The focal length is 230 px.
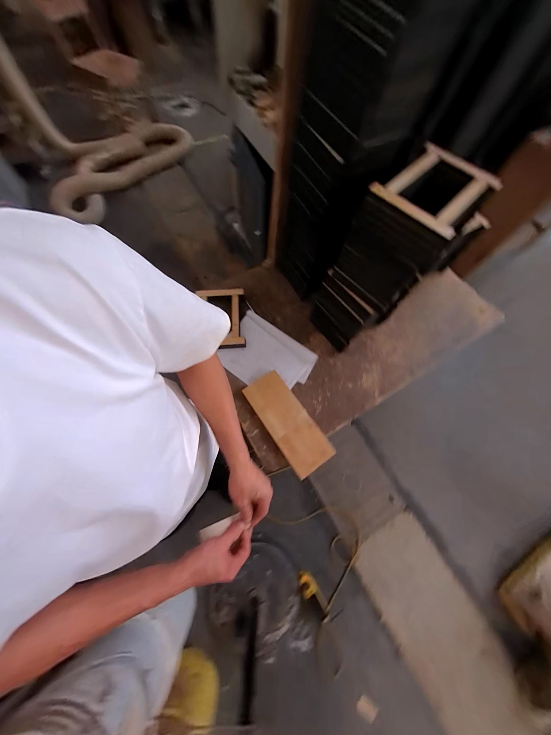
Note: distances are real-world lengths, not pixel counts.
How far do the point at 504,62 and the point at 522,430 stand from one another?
6.688 feet

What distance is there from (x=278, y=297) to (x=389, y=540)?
1.533 m

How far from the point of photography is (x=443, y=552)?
133.4 cm

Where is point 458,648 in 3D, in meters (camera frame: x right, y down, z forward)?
(0.925, 1.420, 1.186)

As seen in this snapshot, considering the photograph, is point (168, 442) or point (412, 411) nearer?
point (168, 442)

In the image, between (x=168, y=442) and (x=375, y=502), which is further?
(x=375, y=502)

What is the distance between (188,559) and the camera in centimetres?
40.4

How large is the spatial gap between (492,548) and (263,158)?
263.0 centimetres

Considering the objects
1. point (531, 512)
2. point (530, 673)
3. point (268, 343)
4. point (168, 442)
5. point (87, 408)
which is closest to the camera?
point (87, 408)

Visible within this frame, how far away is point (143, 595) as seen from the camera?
358mm

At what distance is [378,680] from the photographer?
1.035 m

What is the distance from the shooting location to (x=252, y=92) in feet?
4.331

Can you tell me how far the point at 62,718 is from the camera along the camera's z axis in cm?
48.4

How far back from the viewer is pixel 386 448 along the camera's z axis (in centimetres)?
174.7

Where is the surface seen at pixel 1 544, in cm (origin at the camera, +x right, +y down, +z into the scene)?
(-17.0, 11.0, 14.5)

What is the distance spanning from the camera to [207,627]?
1.126 meters

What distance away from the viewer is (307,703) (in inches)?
39.09

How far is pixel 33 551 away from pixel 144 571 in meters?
0.296

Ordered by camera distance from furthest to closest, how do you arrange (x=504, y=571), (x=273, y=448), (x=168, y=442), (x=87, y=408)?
(x=504, y=571), (x=273, y=448), (x=168, y=442), (x=87, y=408)

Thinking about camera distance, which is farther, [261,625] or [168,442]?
[261,625]

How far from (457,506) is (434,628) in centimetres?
65.2

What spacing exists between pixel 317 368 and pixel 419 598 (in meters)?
1.435

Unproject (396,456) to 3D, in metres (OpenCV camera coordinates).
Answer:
(0.898, 0.658, 1.741)
